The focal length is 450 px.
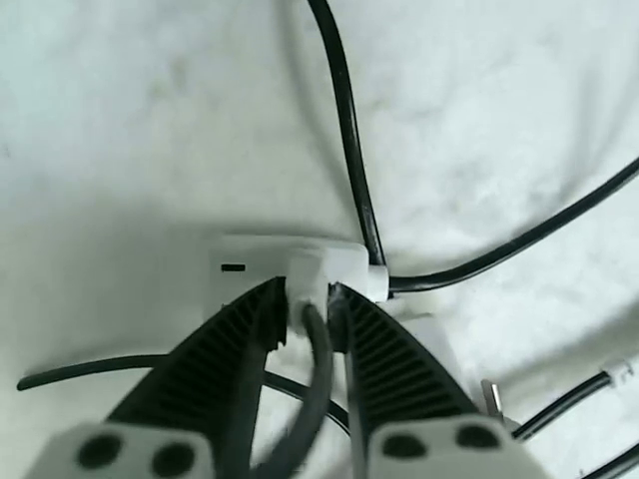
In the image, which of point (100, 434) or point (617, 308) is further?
point (617, 308)

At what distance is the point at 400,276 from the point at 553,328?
54 mm

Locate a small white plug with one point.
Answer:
[308,272]

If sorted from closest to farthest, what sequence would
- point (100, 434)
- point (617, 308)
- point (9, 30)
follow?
point (100, 434) < point (9, 30) < point (617, 308)

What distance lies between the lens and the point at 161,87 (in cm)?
13.2

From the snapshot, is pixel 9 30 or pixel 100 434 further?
pixel 9 30

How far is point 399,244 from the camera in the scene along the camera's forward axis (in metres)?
0.143

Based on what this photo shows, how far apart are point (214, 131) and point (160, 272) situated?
46 mm

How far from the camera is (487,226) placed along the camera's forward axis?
14.4 centimetres

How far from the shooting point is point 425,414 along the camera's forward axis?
3.31 inches

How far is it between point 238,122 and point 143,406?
0.275 ft

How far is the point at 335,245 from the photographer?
137 millimetres

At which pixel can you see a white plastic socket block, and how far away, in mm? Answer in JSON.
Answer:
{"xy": [251, 261], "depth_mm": 139}

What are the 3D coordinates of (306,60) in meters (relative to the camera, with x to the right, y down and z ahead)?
(-0.007, -0.054, 0.135)

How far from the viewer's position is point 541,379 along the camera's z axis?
0.150m

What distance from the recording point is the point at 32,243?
135mm

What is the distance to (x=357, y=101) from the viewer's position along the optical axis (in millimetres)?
137

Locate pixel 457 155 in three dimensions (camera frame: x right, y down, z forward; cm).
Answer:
(4.0, -2.6, 14.1)

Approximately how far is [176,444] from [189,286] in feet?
0.235
